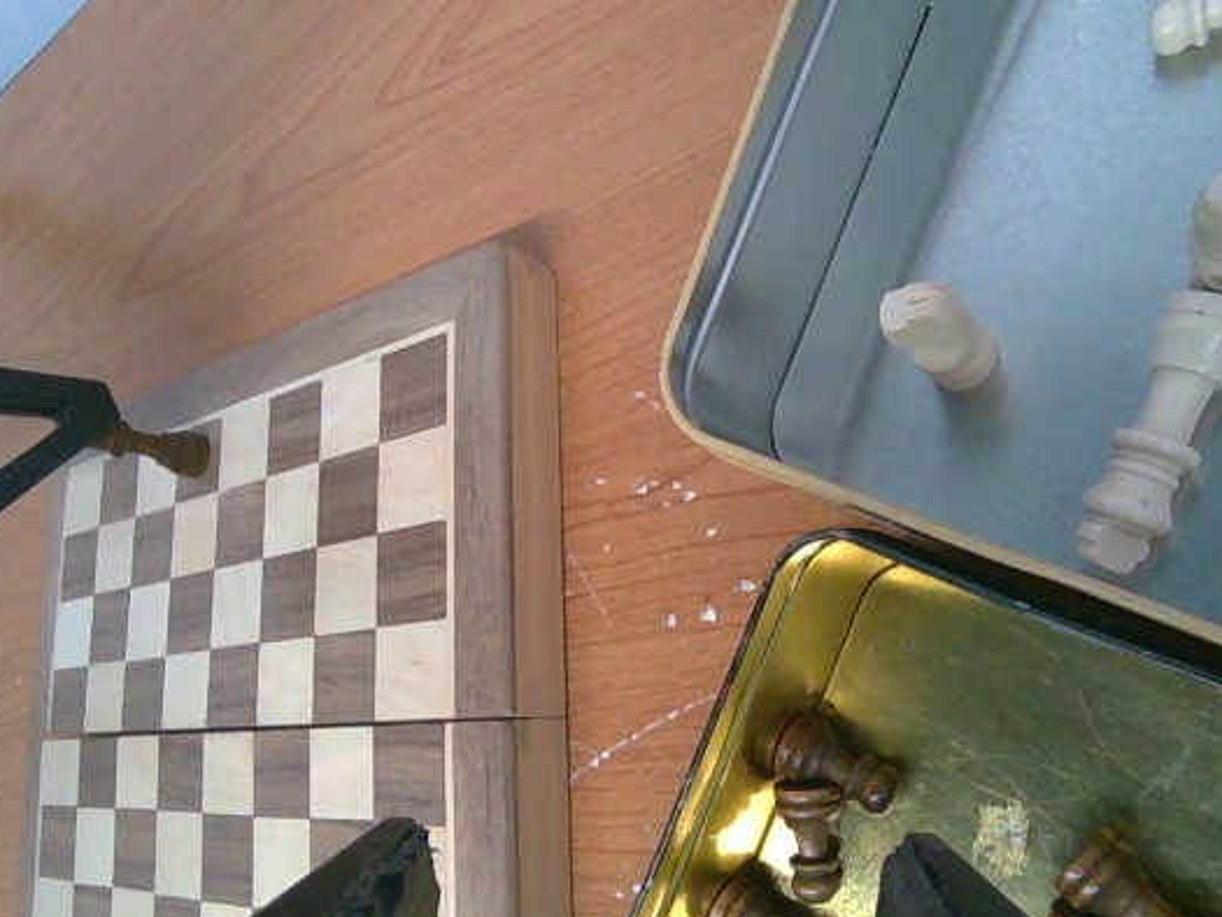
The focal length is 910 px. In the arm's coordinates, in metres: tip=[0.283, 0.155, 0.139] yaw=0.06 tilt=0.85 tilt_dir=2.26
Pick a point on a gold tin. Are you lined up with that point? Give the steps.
Gold tin: pixel (1043, 715)
Where the gripper would land, going straight down: (991, 781)
Offset right in the picture ≈ 0.012 m
Offset up in the picture ≈ 0.013 m
Picture right, in the arm's axes = (cos(yaw), sin(yaw)) = (cos(0.06), sin(0.06)) = (0.998, 0.060)
Picture up, in the arm's axes = (-sin(yaw), cos(yaw)) = (-0.060, 0.998)
Move = offset right × picture right + offset up × picture up = 0.012 × (0.998, 0.060) + 0.013 × (-0.060, 0.998) = (0.011, 0.014) m
Target = tip + move = (0.283, 0.155) + (0.011, 0.014) = (0.294, 0.169) m
Distance to move = √(0.011² + 0.014²) = 0.018 m
Lined up (within 0.02 m)? 0.018 < 0.02, so yes
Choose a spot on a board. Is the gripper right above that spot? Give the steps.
Board: pixel (306, 641)
Where the gripper would land, going straight down: (991, 781)
Offset right in the picture ≈ -0.211 m
Offset up in the picture ≈ 0.038 m
Picture right, in the arm's axes = (cos(yaw), sin(yaw)) = (cos(0.06), sin(0.06)) = (0.998, 0.060)
Picture up, in the arm's axes = (-sin(yaw), cos(yaw)) = (-0.060, 0.998)
Move = offset right × picture right + offset up × picture up = -0.211 × (0.998, 0.060) + 0.038 × (-0.060, 0.998) = (-0.213, 0.025) m
Target = tip + move = (0.283, 0.155) + (-0.213, 0.025) = (0.070, 0.180) m
Distance to move = √((-0.213)² + 0.025²) = 0.214 m
Lined up (within 0.02 m)? 0.214 ≥ 0.02, so no
